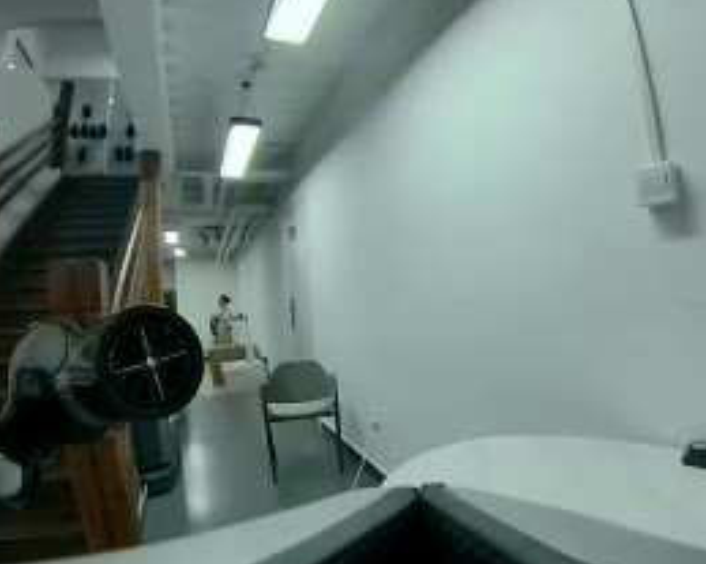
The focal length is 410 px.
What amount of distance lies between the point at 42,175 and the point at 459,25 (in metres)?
4.831

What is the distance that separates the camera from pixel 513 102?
1171mm

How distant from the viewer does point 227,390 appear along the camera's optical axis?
514.3cm

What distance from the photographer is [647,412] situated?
0.785 meters

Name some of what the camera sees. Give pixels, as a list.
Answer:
- dryer (124, 369)

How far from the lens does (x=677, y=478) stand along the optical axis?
1.946 feet

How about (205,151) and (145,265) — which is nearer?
(145,265)

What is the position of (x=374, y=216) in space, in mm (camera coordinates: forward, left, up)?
(2206, -114, 353)

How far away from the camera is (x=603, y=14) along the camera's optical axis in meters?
0.825

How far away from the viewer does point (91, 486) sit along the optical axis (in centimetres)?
112.3

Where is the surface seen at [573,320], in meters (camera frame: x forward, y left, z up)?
(0.998, -0.586, -0.103)

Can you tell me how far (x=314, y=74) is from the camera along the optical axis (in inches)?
101.06

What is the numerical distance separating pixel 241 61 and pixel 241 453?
2.742 meters

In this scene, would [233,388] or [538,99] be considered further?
[233,388]

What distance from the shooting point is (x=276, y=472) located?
2.638m

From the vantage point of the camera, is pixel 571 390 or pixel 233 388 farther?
pixel 233 388

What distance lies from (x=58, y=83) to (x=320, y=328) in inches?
193.07

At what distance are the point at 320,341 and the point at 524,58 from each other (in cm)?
263.2
